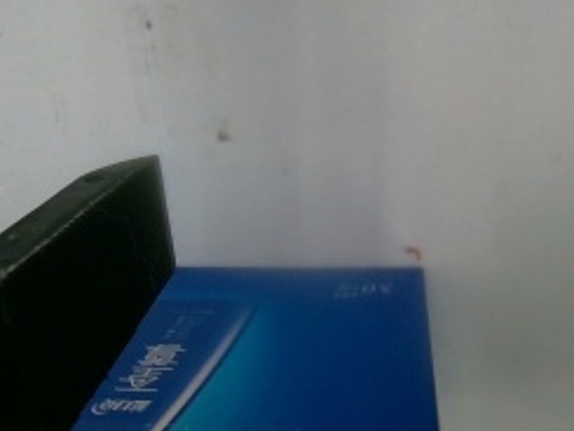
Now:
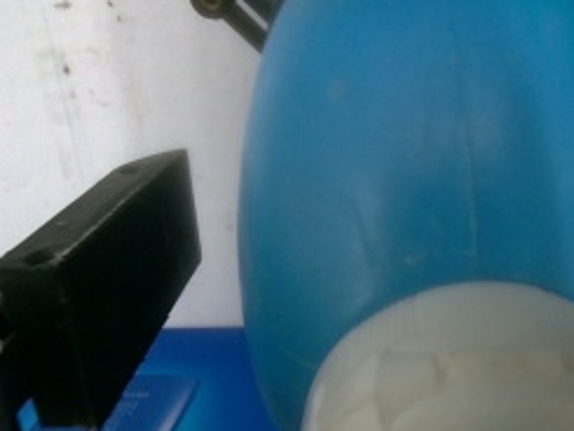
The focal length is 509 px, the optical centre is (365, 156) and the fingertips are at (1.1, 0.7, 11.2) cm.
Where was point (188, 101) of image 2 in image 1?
[254, 56]
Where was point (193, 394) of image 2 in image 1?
[251, 317]
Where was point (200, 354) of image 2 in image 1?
[253, 287]
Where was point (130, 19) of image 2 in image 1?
out of view
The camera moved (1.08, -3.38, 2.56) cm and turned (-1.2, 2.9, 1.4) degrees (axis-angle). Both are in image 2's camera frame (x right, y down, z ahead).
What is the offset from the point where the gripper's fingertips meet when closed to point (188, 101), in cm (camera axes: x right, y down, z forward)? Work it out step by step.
Match in image 1: (254, 56)
Lens distortion: small
Corrected for the turn = (254, 56) rotated by (1.2, -2.9, -1.4) degrees = (224, 47)
Disparity in y = 47 − 101 = -54 px
Pixels from centre = 47 − 156 = -109 px
Depth = (focal length × move down − pixels from centre × move ahead) / disparity = (509 × (-3.38) − (-109) × 2.56) / (-54) = (-1720.42 − (-279.04)) / (-54) = -1441.38 / (-54) = 26.7 cm
Right of the camera = (x − centre x) × depth / focal length = (188 − 365) × 26.7 / 509 = -9.3 cm
Down from the camera = (y − centre y) × depth / focal length = (101 − 156) × 26.7 / 509 = -2.9 cm
From the fingertips = (right, down, depth) − fingertips = (-9.3, -2.9, 26.7) − (1.1, 0.7, 11.2) = (-10.4, -3.6, 15.5) cm
Is that point where the fingertips would close? no
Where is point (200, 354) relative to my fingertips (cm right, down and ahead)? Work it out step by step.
Match in image 1: (253, 287)
Lens distortion: small
Corrected for the turn = (253, 287) rotated by (1.2, -2.9, -1.4) degrees = (229, 280)
Disparity in y = 280 − 354 = -74 px
Pixels from centre = 280 − 156 = 124 px
Depth = (focal length × move down − pixels from centre × move ahead) / disparity = (509 × (-3.38) − 124 × 2.56) / (-74) = (-1720.42 − 317.44) / (-74) = -2037.86 / (-74) = 27.5 cm
Right of the camera ≈ -9.0 cm
Down from the camera ≈ 10.9 cm
From the fingertips = (right, down, depth) − fingertips = (-9.0, 10.9, 27.5) − (1.1, 0.7, 11.2) = (-10.1, 10.2, 16.3) cm
Is that point where the fingertips would close? no
